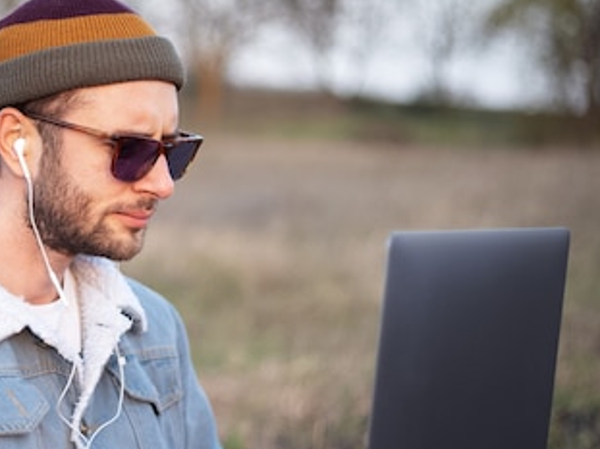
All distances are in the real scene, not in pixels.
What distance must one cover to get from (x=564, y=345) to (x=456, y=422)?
15.9 feet

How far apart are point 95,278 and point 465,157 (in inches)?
850

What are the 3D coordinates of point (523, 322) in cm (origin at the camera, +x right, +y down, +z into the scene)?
(41, 18, 202)

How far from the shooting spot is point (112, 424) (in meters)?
2.24

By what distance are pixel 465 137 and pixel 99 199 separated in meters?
31.6

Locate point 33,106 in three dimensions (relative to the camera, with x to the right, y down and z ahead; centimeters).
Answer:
(-56, -25, 220)

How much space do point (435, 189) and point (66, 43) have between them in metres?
13.1

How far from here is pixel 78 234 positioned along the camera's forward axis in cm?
221

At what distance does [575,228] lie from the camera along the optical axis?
11466mm

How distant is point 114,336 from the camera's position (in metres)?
2.28

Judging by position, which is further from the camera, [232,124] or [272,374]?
[232,124]

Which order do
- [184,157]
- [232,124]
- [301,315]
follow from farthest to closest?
1. [232,124]
2. [301,315]
3. [184,157]

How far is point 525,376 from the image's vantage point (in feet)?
6.82

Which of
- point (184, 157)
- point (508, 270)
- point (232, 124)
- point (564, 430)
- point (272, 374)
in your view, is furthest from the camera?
point (232, 124)

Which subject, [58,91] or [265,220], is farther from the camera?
[265,220]

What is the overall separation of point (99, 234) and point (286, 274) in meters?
6.57

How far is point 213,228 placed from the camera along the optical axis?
37.5ft

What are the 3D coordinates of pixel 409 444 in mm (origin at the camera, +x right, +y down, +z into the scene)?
(179, 360, 1756)

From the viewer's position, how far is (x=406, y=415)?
173 cm

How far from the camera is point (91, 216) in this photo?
2.22 meters

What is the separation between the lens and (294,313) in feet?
25.5

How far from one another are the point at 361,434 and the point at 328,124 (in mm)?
34566

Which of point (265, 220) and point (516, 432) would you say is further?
point (265, 220)
